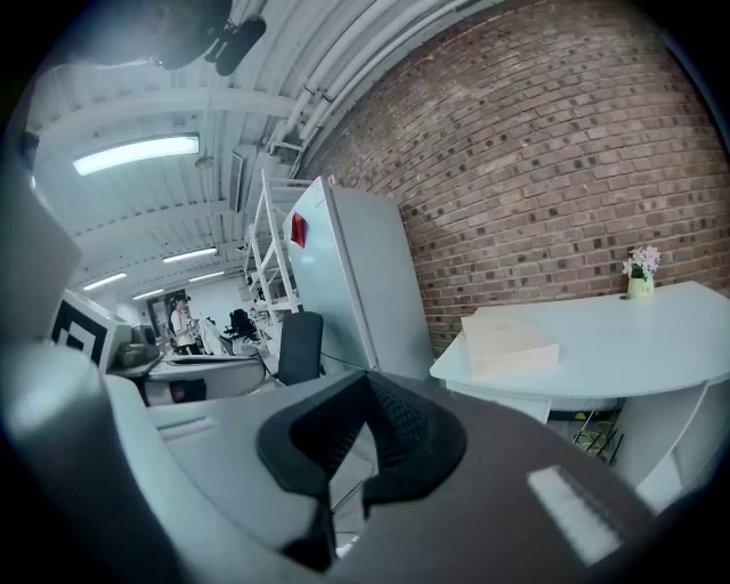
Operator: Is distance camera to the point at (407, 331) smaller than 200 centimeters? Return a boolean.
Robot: True
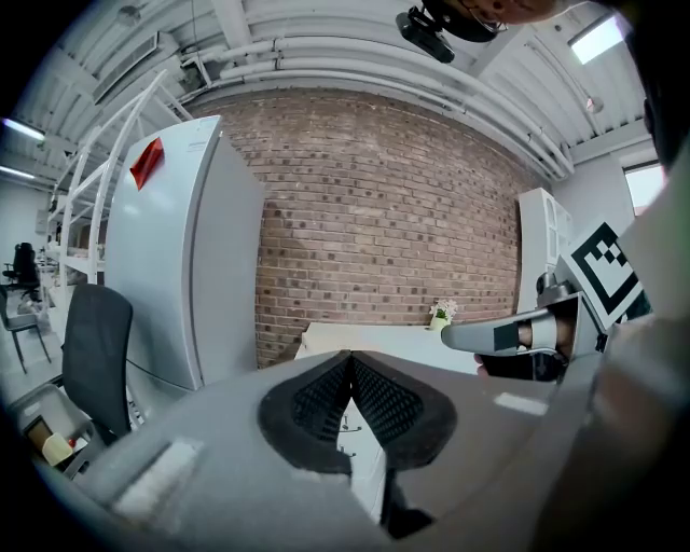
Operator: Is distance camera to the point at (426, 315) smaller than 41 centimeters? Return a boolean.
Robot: False
